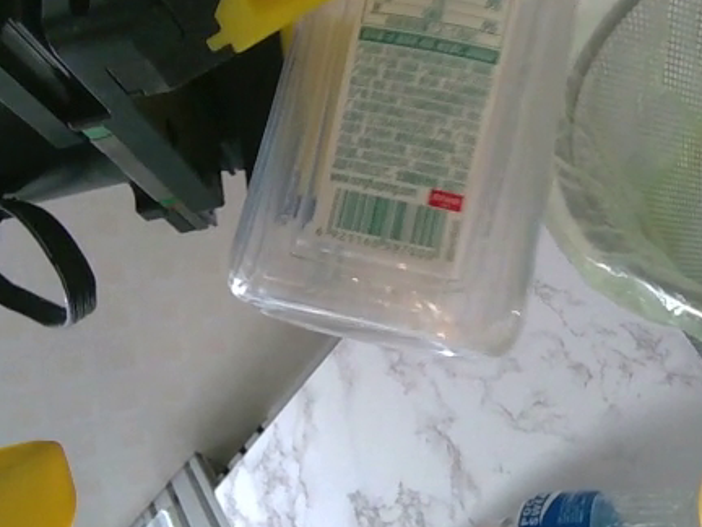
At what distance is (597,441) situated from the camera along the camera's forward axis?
0.473m

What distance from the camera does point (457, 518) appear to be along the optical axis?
51.0 cm

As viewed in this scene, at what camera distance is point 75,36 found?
0.106 metres

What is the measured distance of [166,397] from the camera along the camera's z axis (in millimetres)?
731

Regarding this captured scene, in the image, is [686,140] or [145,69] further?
[686,140]

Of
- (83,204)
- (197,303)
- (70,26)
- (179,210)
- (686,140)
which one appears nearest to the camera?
(70,26)

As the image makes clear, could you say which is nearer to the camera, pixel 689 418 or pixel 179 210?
pixel 179 210

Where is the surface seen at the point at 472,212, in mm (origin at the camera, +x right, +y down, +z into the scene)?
(22, -9, 115)

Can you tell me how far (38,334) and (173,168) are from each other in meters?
0.569

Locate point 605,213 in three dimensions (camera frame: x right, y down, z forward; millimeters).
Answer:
(91, -18, 224)

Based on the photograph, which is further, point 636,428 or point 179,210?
point 636,428

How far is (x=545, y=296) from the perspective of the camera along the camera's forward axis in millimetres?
586

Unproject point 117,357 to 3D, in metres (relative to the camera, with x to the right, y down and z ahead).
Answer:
(-0.243, 0.097, 0.686)

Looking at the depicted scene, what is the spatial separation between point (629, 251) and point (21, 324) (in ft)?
1.933

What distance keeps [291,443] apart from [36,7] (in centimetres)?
61.5

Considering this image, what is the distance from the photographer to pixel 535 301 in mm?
589

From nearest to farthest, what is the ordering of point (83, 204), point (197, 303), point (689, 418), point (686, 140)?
point (686, 140) < point (689, 418) < point (83, 204) < point (197, 303)

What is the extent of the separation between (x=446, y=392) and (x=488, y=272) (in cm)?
49.4

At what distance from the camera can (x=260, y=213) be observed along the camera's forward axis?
0.123 meters

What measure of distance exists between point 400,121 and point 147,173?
0.060 meters

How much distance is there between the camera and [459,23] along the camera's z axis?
0.117 metres

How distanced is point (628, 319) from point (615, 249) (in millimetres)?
345

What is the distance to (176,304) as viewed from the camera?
0.700 m
